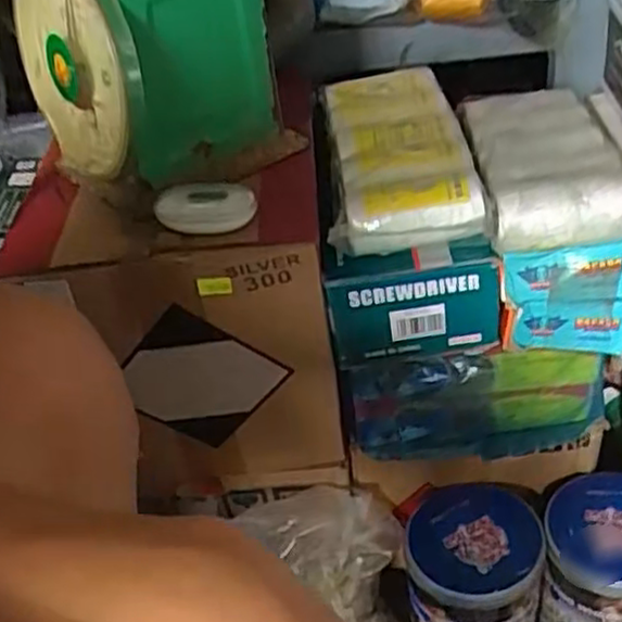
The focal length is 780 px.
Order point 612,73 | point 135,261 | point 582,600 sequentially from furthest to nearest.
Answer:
point 612,73 > point 582,600 > point 135,261

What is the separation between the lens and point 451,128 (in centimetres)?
57.0

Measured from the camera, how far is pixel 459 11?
0.74 meters

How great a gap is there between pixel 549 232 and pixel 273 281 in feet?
0.60

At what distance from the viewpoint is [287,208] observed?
0.63 metres

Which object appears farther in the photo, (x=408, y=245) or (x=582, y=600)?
(x=582, y=600)

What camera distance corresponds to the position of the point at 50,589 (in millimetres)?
242

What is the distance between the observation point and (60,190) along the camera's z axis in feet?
1.99

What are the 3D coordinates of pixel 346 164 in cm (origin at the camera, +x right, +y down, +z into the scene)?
(2.7, -10.1, 56.8)

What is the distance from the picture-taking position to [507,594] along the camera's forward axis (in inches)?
22.77

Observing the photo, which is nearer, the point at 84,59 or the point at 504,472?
the point at 84,59

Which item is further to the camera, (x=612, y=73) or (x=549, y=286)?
(x=612, y=73)

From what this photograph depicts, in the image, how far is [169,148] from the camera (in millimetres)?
574

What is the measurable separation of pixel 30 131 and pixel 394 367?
2.646 feet

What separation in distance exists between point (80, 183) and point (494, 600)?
44.1 cm

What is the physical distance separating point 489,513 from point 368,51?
1.485 ft

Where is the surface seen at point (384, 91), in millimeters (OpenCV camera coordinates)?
(60, -171, 642)

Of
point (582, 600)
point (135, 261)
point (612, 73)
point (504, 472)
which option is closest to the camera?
point (135, 261)

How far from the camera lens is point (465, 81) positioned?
0.82m

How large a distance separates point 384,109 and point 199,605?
1.521 feet

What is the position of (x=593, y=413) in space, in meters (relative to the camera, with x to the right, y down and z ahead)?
(0.228, 0.082, 0.605)

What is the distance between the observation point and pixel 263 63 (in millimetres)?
586

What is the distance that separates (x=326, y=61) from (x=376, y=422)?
0.38 metres
